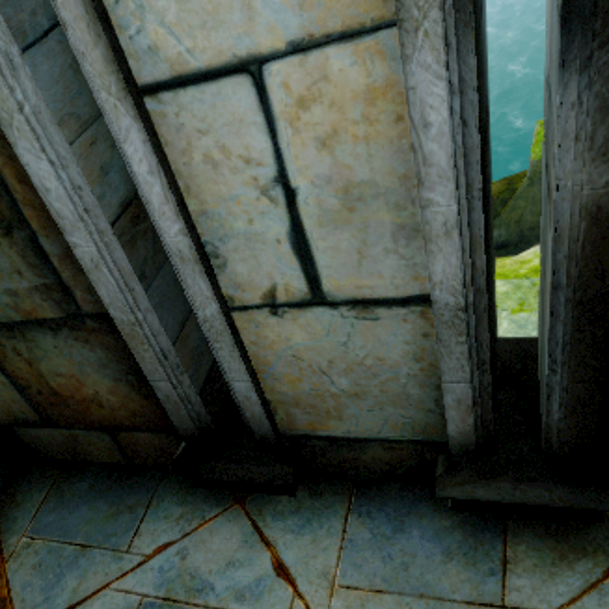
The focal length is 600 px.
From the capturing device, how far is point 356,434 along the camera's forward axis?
201 cm

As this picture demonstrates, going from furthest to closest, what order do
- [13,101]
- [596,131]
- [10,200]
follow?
[10,200]
[13,101]
[596,131]

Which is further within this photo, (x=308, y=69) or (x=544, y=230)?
(x=544, y=230)

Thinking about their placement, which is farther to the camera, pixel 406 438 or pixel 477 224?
pixel 406 438

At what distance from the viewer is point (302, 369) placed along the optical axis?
1.86 meters

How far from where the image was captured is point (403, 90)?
126 cm

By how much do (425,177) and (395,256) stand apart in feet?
0.81

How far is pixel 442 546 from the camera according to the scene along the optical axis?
1.91 meters

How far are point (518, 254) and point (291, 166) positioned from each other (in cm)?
1198

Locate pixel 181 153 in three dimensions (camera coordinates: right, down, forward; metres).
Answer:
(-0.30, -0.36, 1.46)

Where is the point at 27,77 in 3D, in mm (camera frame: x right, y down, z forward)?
(-664, -532, 1414)

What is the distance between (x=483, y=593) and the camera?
177 cm

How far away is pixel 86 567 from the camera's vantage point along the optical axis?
212cm

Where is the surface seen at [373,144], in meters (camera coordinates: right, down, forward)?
(0.14, -0.33, 1.35)

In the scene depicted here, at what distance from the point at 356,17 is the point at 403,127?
23 centimetres

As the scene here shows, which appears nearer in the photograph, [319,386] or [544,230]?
[544,230]

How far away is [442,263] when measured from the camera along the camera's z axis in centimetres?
145

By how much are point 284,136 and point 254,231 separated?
0.89 feet

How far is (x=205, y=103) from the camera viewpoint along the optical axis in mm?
1363

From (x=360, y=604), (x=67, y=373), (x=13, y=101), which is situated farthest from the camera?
(x=67, y=373)

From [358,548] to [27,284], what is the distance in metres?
1.41

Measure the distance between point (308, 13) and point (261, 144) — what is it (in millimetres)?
287

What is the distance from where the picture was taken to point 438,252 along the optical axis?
143cm
